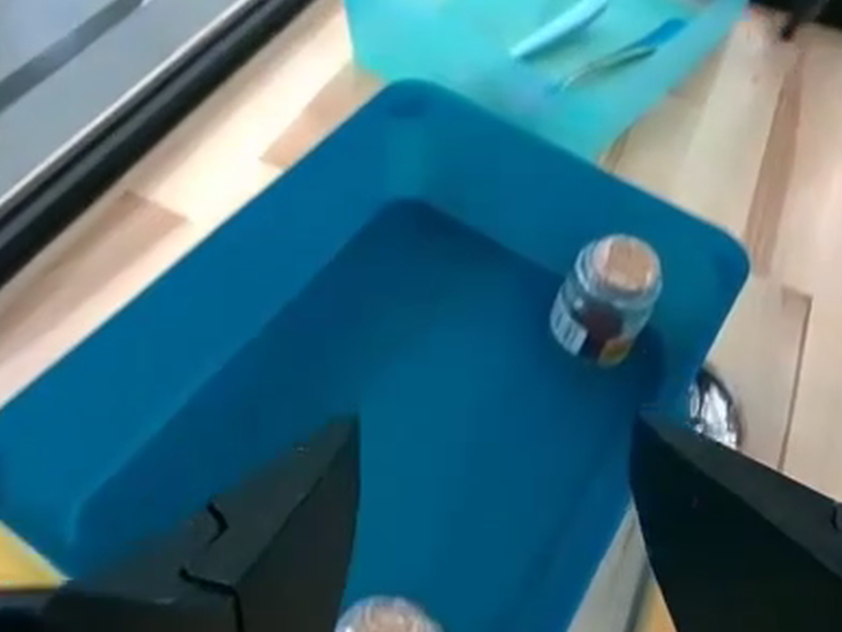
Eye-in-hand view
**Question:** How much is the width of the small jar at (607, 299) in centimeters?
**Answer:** 3.9 cm

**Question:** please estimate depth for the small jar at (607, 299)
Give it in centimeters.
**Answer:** 29.5 cm

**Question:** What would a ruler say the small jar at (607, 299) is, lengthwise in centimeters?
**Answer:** 5.8 cm

